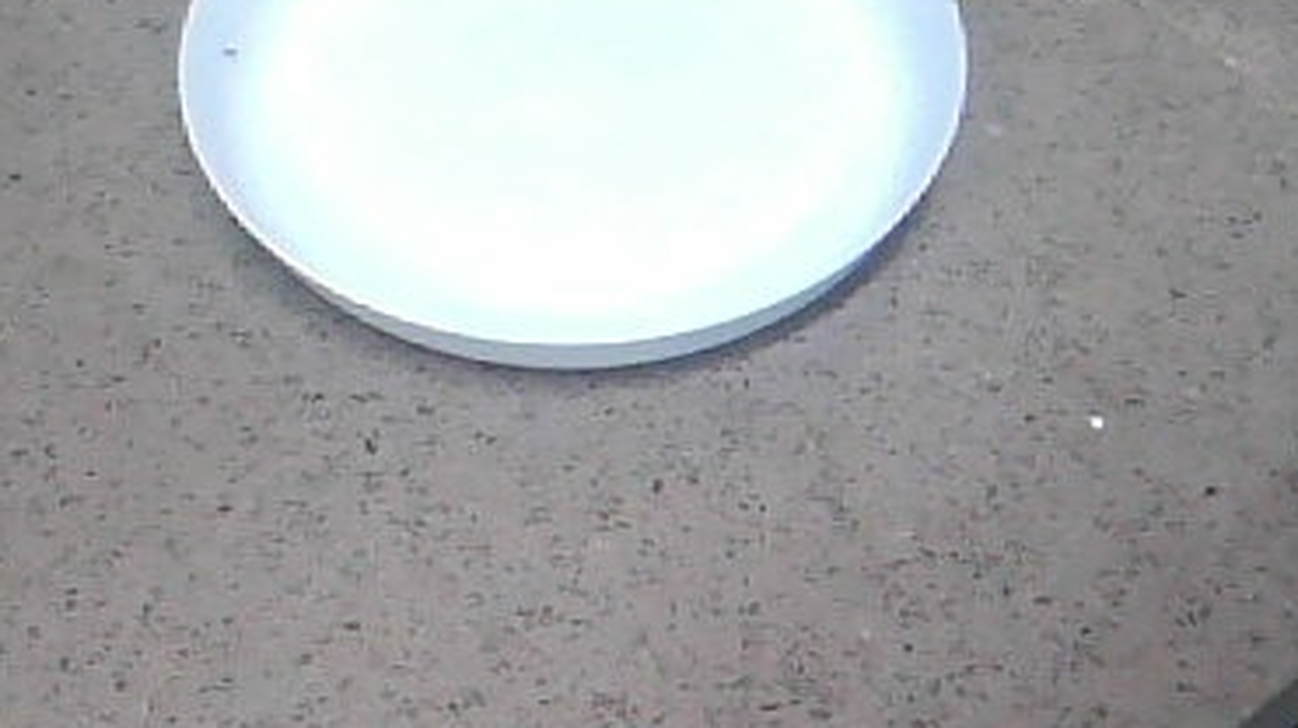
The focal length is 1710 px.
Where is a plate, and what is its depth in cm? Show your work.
Pixel: (565, 82)
Opposite edges: (180, 82), (963, 82)
Size in pixels = 963 - 180 = 783 px
Actual size ~ 18.2 cm
Depth = focal length * actual size / size in pixels = 1710 * 18.2 / 783 = 39.7 cm
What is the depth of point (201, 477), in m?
0.360
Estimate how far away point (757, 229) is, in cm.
39.1
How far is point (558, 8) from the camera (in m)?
0.433
